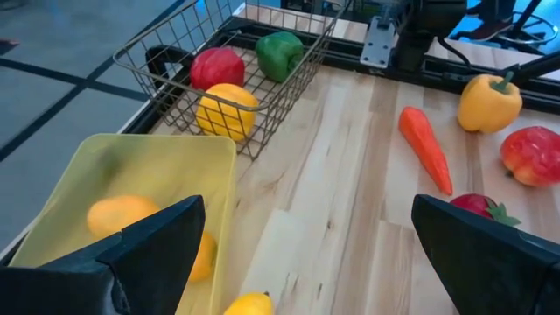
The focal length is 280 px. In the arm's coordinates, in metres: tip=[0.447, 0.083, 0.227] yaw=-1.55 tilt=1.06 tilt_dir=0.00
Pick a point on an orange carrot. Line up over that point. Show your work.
Orange carrot: at (415, 127)
Going straight down, the gripper lands: below the image
Gap right in the image ≈ 0.190 m
Gap up in the image ≈ 0.250 m
Image right, in the arm's axes = (cos(yaw), sin(yaw)) = (cos(-1.55), sin(-1.55)) = (0.021, -1.000)
Image up, in the arm's axes = (-sin(yaw), cos(yaw)) = (1.000, 0.021)
Move = gap right × image right + gap up × image up = 0.190 × (0.021, -1.000) + 0.250 × (1.000, 0.021) = (0.254, -0.185) m
New position = tip + move = (0.447, 0.083) + (0.254, -0.185) = (0.701, -0.102) m
Length of the move = √(0.254² + (-0.185)²) = 0.314 m
Lined up to begin with (within 0.02 m)? 0.314 ≥ 0.02, so no
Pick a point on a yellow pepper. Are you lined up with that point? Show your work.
Yellow pepper: at (491, 104)
Going straight down, the gripper lands: below the image
Gap right in the image ≈ 0.291 m
Gap up in the image ≈ 0.262 m
Image right, in the arm's axes = (cos(yaw), sin(yaw)) = (cos(-1.55), sin(-1.55)) = (0.021, -1.000)
Image up, in the arm's axes = (-sin(yaw), cos(yaw)) = (1.000, 0.021)
Move = gap right × image right + gap up × image up = 0.291 × (0.021, -1.000) + 0.262 × (1.000, 0.021) = (0.268, -0.285) m
New position = tip + move = (0.447, 0.083) + (0.268, -0.285) = (0.715, -0.202) m
Length of the move = √(0.268² + (-0.285)²) = 0.391 m
Lined up (within 0.02 m)? 0.391 ≥ 0.02, so no
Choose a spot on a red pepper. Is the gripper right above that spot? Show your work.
Red pepper: at (219, 66)
Going straight down, the gripper lands: below the image
Gap right in the image ≈ -0.102 m
Gap up in the image ≈ 0.336 m
Image right, in the arm's axes = (cos(yaw), sin(yaw)) = (cos(-1.55), sin(-1.55)) = (0.021, -1.000)
Image up, in the arm's axes = (-sin(yaw), cos(yaw)) = (1.000, 0.021)
Move = gap right × image right + gap up × image up = -0.102 × (0.021, -1.000) + 0.336 × (1.000, 0.021) = (0.334, 0.109) m
New position = tip + move = (0.447, 0.083) + (0.334, 0.109) = (0.781, 0.192) m
Length of the move = √(0.334² + 0.109²) = 0.351 m
Lined up (within 0.02 m)? 0.351 ≥ 0.02, so no
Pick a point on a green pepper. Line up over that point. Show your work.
Green pepper: at (278, 48)
Going straight down, the gripper lands: below the image
Gap right in the image ≈ -0.011 m
Gap up in the image ≈ 0.387 m
Image right, in the arm's axes = (cos(yaw), sin(yaw)) = (cos(-1.55), sin(-1.55)) = (0.021, -1.000)
Image up, in the arm's axes = (-sin(yaw), cos(yaw)) = (1.000, 0.021)
Move = gap right × image right + gap up × image up = -0.011 × (0.021, -1.000) + 0.387 × (1.000, 0.021) = (0.387, 0.019) m
New position = tip + move = (0.447, 0.083) + (0.387, 0.019) = (0.834, 0.102) m
Length of the move = √(0.387² + 0.019²) = 0.387 m
Lined up to begin with (within 0.02 m)? 0.387 ≥ 0.02, so no
